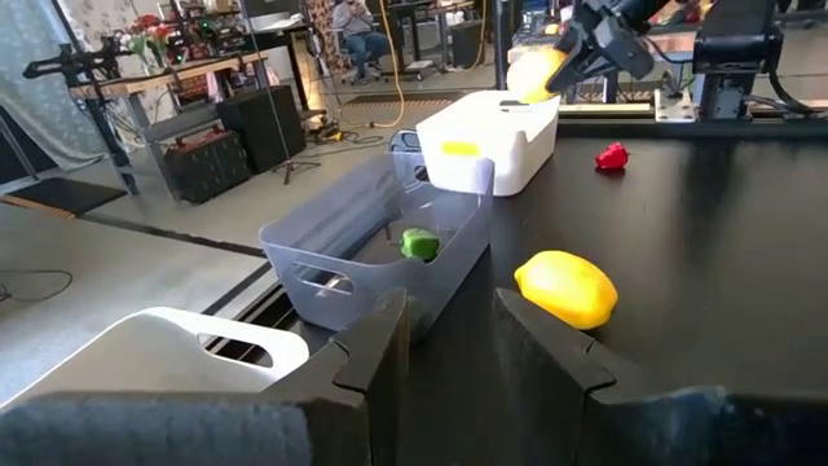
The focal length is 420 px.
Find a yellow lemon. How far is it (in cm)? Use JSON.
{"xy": [562, 282], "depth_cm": 28.4}
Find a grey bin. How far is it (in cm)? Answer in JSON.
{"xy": [340, 263], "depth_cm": 27.7}
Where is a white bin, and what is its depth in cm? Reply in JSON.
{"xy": [470, 131], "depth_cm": 49.5}
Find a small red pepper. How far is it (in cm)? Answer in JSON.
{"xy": [611, 161], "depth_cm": 52.2}
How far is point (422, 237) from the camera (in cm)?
39.2
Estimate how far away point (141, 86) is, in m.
2.78
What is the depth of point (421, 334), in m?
0.31
